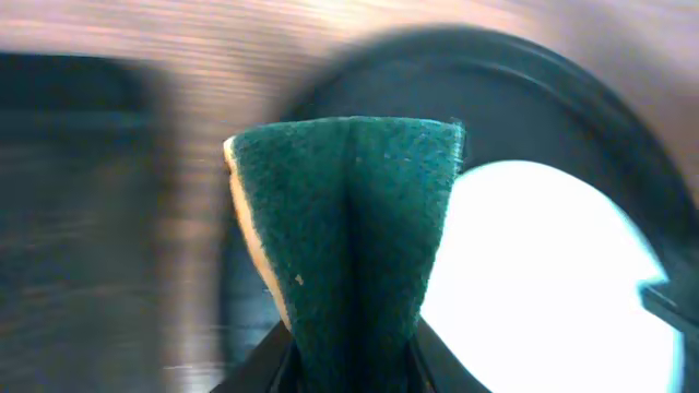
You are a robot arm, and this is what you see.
> From the surface at (353,177), how far is the folded green sponge @ (350,240) in millimetres? Tell me briefly.
Approximately 14 mm.
> depth check: the folded green sponge @ (350,240) beyond the surface at (365,35)? (yes/no)
no
> Tell which is farther away: the surface at (150,355) or the surface at (211,164). Tell me briefly.
I think the surface at (211,164).
> need distance the surface at (44,18) to the surface at (211,164)
I need it in millimetres. Tell me briefly.
Around 131 mm.
> Checking: how far is the surface at (353,177) from my camera right now in millimetres? Tell me briefly.
Close to 77 mm.
> What's the camera depth reading for the surface at (656,110) in millimetres? Tell me briefly.
The surface at (656,110) sits about 324 mm away.
> How far would I have to move to get from the surface at (485,335) to the surface at (150,355) in a straight line in millimetres? Tell me briefly.
I'd say 192 mm.
> Find the distance between the surface at (485,335) and the camera. I need it in millimetres. Tell me briefly.
221 mm from the camera.
